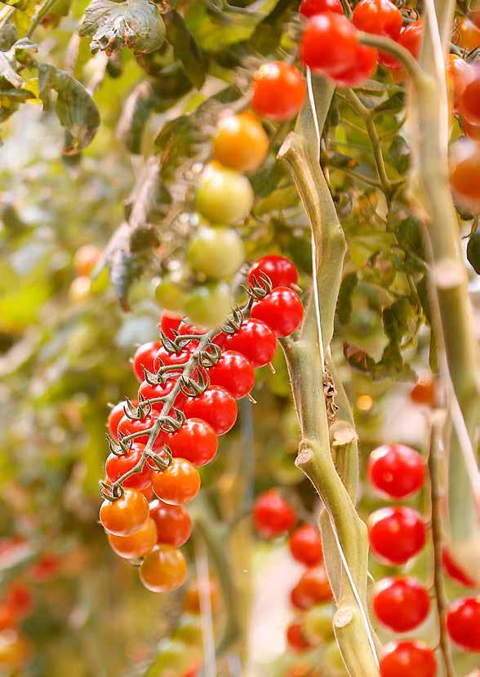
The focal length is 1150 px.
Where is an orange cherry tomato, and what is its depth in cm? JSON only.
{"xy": [135, 542], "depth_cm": 63.3}
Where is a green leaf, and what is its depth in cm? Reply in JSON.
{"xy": [69, 106], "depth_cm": 70.9}
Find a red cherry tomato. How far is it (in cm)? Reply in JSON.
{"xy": [329, 44], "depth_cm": 52.3}
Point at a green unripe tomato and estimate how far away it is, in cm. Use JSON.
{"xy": [223, 195], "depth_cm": 51.8}
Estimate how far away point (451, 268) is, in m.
0.511
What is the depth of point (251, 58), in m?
0.760
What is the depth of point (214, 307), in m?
0.533
